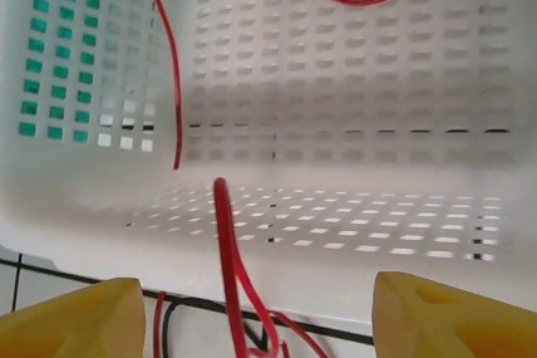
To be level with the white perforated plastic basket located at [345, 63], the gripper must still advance 17.2 centimetres.
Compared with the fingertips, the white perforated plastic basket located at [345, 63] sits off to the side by 4.9 centimetres to the right.
